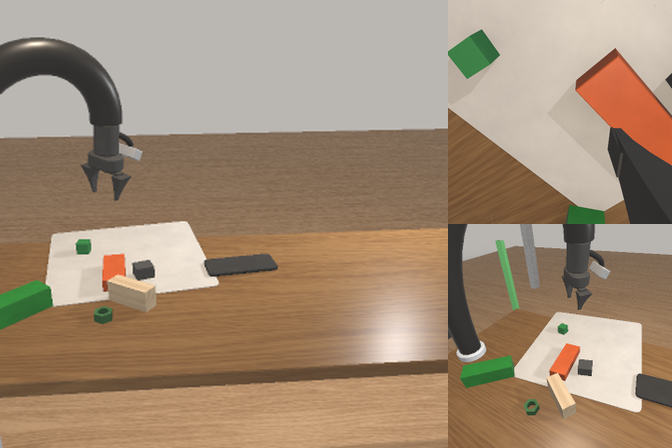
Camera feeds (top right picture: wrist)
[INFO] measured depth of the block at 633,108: 22.9 cm
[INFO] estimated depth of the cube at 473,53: 21.6 cm
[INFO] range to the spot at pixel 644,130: 23.9 cm
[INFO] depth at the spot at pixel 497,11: 22.4 cm
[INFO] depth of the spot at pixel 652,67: 23.6 cm
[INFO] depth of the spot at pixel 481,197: 34.9 cm
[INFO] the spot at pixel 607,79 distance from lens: 21.8 cm
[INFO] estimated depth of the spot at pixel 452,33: 23.8 cm
